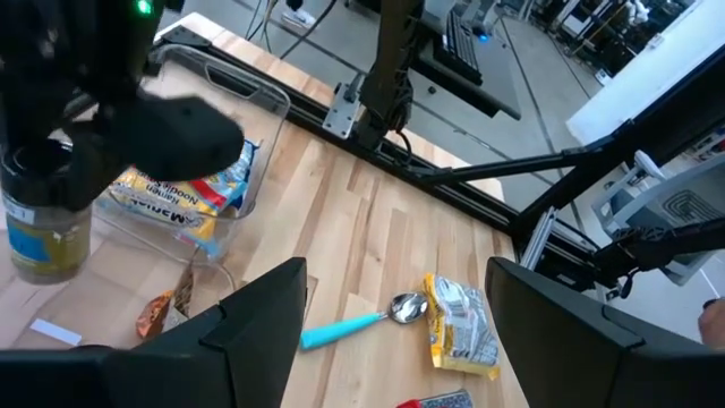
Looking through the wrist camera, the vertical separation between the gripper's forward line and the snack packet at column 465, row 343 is 11 inches down.
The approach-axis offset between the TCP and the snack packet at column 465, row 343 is 11 inches.
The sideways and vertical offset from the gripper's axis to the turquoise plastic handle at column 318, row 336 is 3 inches left and 9 inches down.
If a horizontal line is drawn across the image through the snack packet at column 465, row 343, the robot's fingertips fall above it.
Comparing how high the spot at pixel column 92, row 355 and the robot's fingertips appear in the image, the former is lower.
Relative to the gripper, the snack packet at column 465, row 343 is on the right.
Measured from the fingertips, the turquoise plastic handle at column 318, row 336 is 13 inches away.
